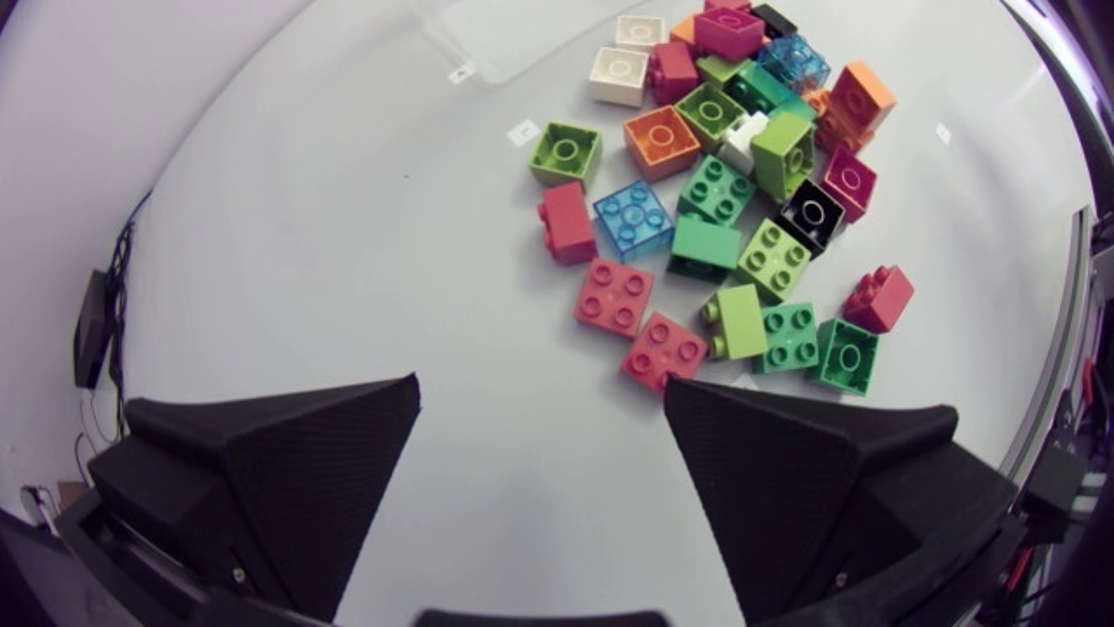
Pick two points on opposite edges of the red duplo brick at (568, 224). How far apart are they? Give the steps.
Physical size ≈ 2.1 cm
Edges: (546, 230), (588, 220)
Size in the image = √((588 − 546)² + (230 − 220)²) = 43 px
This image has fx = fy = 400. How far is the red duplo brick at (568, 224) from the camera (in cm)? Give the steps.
Depth = focal length × physical size / size in the image = 400 × 2.1 / 43 = 19.5 cm
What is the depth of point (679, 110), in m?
0.195
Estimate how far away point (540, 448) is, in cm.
19.4
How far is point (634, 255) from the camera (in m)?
0.197
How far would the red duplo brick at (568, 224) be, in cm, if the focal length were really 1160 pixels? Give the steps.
Depth = focal length × physical size / size in the image = 1160 × 2.1 / 43 = 56.7 cm
